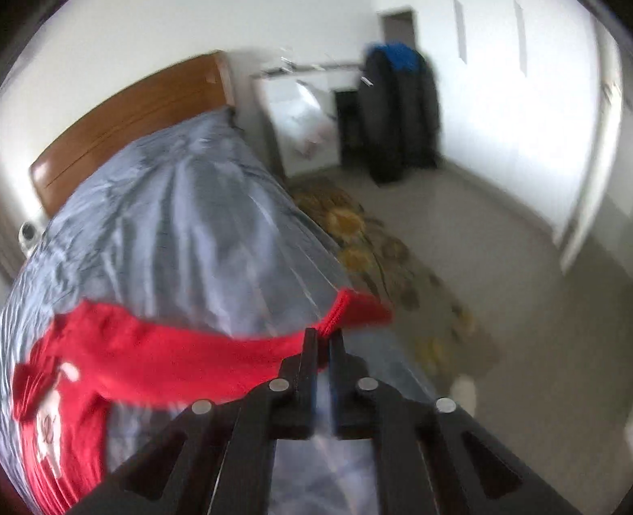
How far into the scene is point (498, 95), counting from the camera? A rough figure will do.

3 feet.

Figure out whether point (428, 116) or point (434, 356) is nearer the camera.

Point (434, 356).

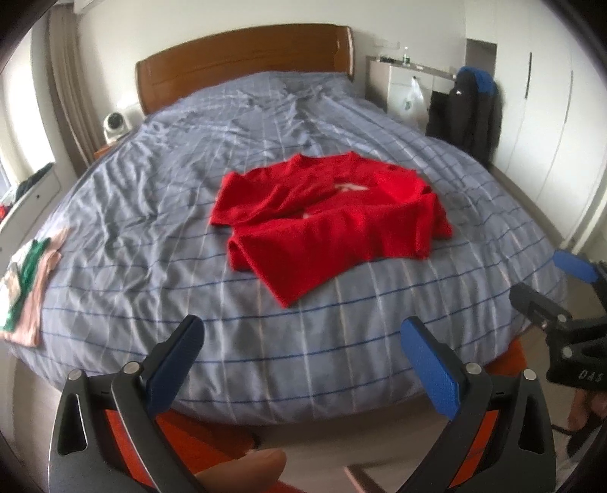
How far into the scene is point (245, 84), counting from the camera? A rough figure will do.

4 feet.

Figure out whether point (432, 186) or point (263, 295) is nearer the camera.

Point (263, 295).

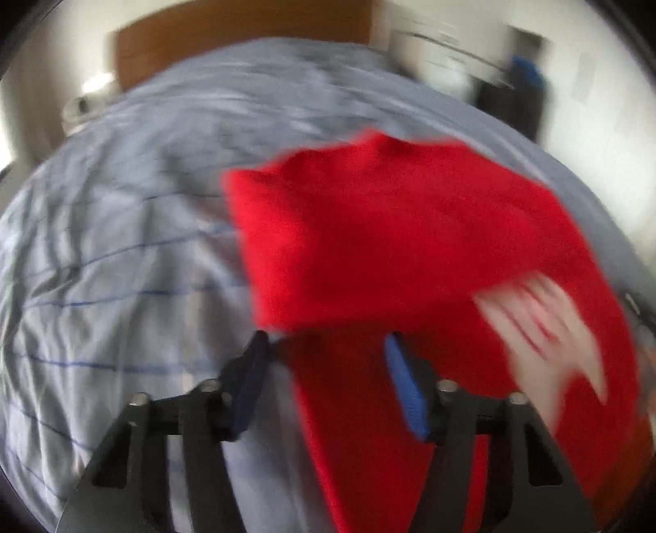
Figure out whether point (323, 428) or point (435, 108) is nearer the camera.

Point (323, 428).

